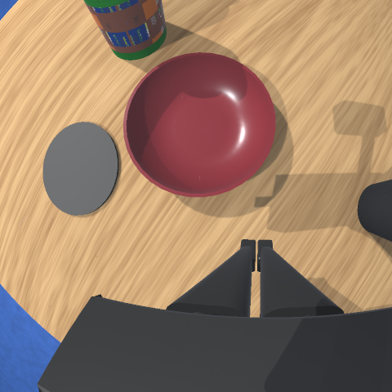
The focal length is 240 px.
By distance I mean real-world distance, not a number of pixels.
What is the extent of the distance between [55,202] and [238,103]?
213mm

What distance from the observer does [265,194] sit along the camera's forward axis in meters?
0.22

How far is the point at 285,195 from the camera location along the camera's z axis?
219 millimetres

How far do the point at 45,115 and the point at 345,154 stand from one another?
1.123 feet

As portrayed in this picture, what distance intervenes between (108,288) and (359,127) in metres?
0.33

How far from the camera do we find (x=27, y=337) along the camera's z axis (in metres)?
0.92

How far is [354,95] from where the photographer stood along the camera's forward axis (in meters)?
0.21

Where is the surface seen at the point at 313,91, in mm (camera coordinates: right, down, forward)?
(123, -117, 216)

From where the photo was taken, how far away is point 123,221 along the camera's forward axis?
22.4cm

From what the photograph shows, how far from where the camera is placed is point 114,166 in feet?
0.72

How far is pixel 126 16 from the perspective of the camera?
15.2 centimetres

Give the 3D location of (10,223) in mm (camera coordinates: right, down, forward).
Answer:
(-233, 33, 230)

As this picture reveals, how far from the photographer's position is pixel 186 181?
8.15 inches

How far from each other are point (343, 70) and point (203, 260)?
10.65 inches

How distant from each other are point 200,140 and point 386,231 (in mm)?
197

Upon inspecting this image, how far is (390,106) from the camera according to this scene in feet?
0.69

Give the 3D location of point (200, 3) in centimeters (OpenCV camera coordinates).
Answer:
(-0.9, -23.0, 22.0)
